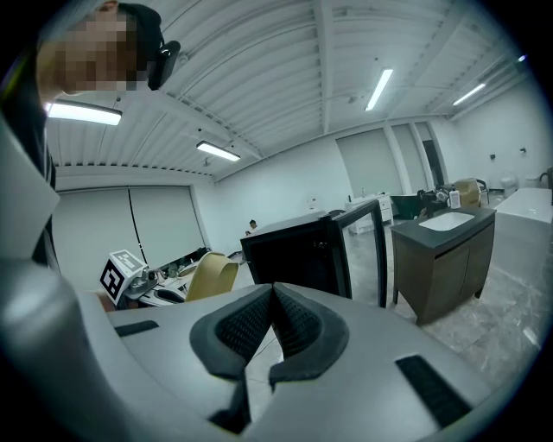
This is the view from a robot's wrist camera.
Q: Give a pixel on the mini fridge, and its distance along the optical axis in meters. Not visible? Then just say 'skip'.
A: x=293, y=255, 0.58 meters
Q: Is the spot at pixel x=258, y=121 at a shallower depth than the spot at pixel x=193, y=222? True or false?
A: true
